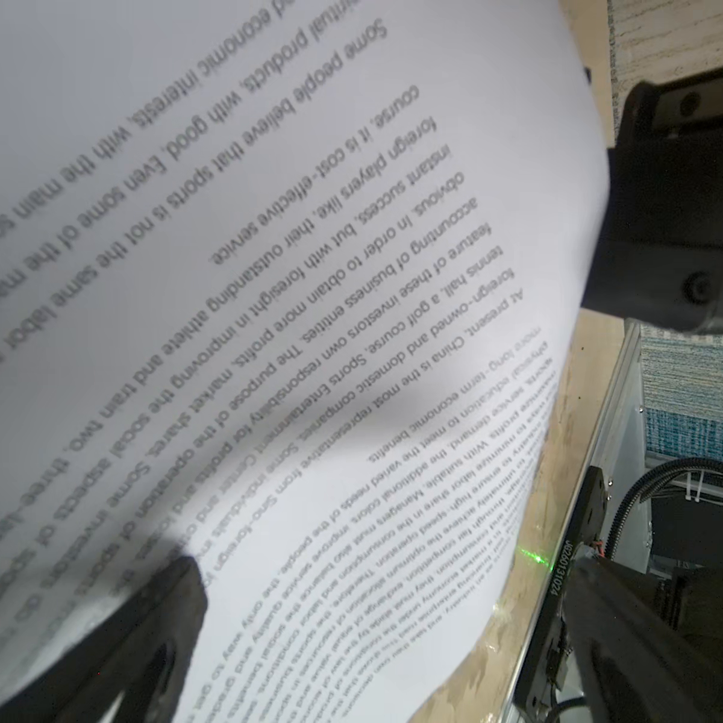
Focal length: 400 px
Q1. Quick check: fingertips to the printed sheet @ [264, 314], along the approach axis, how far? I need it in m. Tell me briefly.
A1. The printed sheet @ [264, 314] is 0.023 meters ahead.

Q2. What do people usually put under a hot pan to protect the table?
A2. a trivet

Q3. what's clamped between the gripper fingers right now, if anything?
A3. nothing clamped

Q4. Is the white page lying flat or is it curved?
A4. The page is curved.

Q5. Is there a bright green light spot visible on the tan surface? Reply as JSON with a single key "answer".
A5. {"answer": "yes"}

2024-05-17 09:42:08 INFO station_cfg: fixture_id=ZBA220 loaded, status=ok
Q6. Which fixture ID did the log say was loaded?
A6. ZBA220

